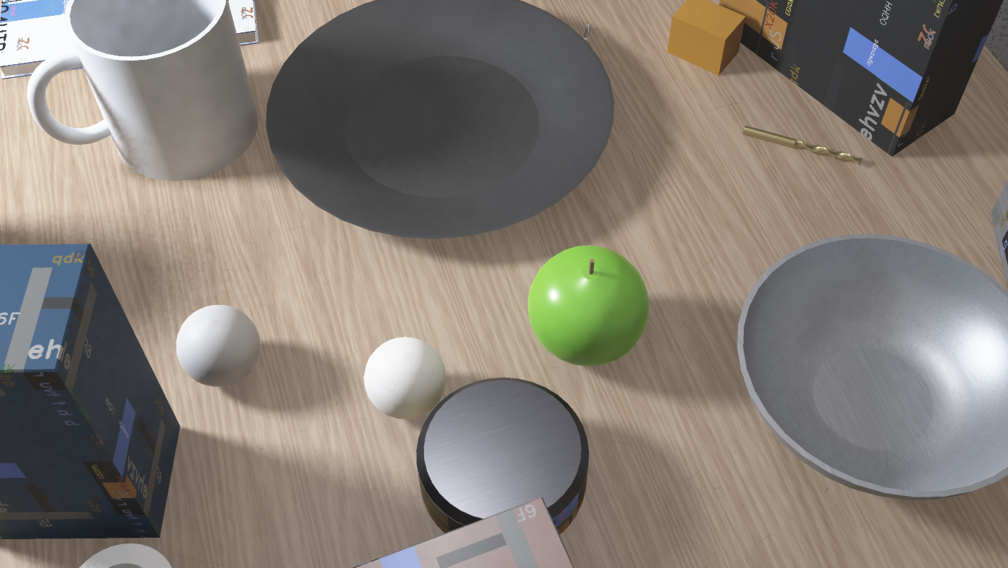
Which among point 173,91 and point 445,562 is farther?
point 173,91

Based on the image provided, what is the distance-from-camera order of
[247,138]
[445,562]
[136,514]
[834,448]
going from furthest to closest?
1. [247,138]
2. [834,448]
3. [136,514]
4. [445,562]

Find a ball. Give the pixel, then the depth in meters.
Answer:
[218, 345], 0.591 meters

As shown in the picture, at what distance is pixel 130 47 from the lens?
72.2 cm

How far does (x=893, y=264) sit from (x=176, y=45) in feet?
1.515

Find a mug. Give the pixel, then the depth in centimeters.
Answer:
(159,94), 65.2 centimeters

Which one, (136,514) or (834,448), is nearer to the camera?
(136,514)

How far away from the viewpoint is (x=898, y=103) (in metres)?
0.686

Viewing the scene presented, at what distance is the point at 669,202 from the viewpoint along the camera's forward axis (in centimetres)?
69.6

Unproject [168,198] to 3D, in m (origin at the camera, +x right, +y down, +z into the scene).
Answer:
(-0.206, -0.052, 0.702)

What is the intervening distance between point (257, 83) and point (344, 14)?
0.244 feet

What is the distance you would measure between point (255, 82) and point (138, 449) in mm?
307

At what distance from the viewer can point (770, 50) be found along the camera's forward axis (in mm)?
756

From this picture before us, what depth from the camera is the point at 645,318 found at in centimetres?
60.2

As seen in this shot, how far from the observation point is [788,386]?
61.0cm

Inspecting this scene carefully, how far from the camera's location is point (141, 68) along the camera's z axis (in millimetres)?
635

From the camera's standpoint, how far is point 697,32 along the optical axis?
74.5 cm

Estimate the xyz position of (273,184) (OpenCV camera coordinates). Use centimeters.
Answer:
(-14.3, -6.1, 70.8)

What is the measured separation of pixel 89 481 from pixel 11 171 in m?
0.281
